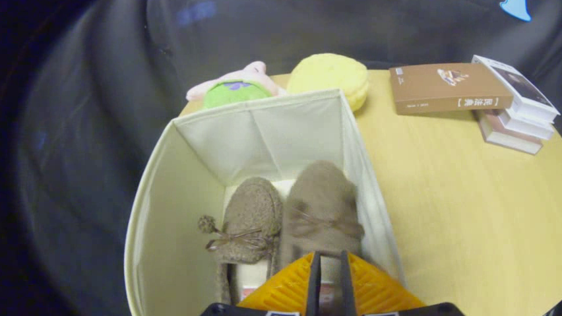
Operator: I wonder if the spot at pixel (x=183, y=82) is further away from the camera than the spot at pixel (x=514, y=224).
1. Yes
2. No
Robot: 1. Yes
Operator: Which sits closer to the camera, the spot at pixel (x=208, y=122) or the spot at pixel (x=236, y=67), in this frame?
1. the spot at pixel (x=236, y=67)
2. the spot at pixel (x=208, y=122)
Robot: 2. the spot at pixel (x=208, y=122)
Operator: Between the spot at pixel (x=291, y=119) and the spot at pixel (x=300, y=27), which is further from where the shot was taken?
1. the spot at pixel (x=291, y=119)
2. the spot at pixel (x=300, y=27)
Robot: 2. the spot at pixel (x=300, y=27)
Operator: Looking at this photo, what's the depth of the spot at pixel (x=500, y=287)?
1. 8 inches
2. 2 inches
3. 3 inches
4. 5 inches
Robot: 4. 5 inches
